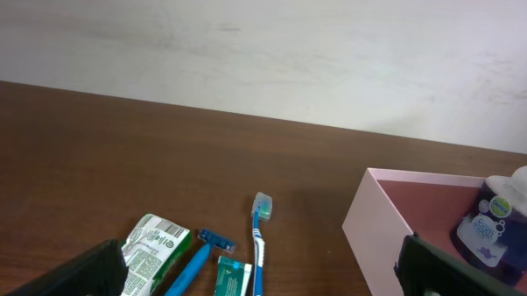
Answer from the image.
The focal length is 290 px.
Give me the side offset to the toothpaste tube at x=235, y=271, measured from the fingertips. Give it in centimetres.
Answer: left: 2.8 centimeters
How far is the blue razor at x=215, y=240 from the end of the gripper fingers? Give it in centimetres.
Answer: 21.8 centimeters
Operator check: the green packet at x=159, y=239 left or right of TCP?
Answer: left
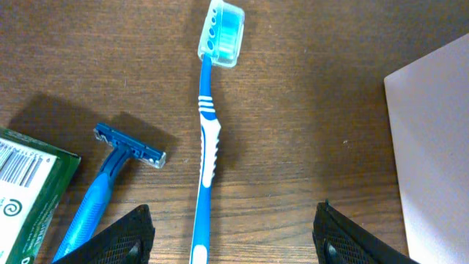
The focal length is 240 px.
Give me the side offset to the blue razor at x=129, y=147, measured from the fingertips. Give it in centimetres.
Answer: left: 5.7 centimeters
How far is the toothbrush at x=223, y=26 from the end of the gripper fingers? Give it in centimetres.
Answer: 10.5 centimeters
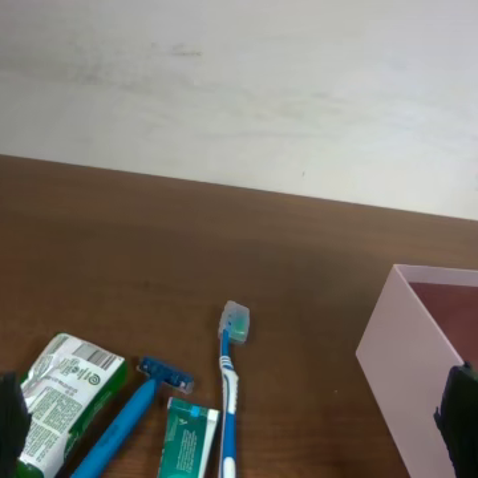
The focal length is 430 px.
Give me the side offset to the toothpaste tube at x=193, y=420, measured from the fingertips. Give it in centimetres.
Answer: left: 2.8 centimeters
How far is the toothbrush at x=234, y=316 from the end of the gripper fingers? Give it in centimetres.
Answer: 26.6 centimeters
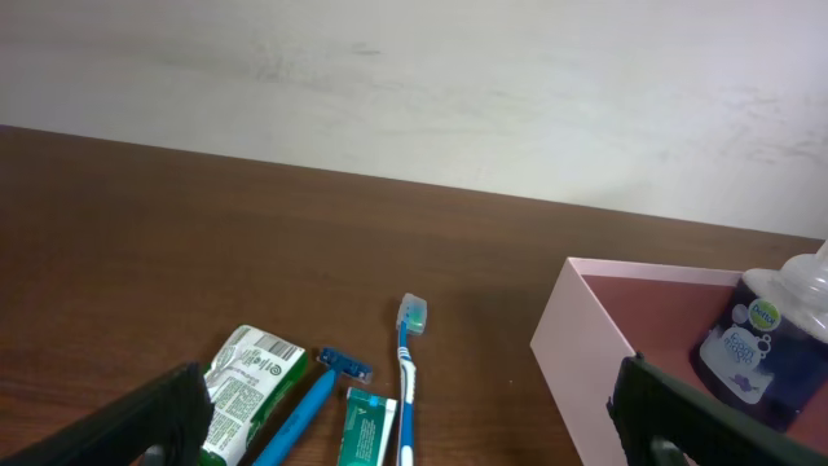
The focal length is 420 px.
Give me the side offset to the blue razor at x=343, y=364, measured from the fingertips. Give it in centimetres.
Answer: left: 5.1 centimeters
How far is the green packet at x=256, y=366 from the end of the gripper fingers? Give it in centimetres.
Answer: 19.6 centimeters
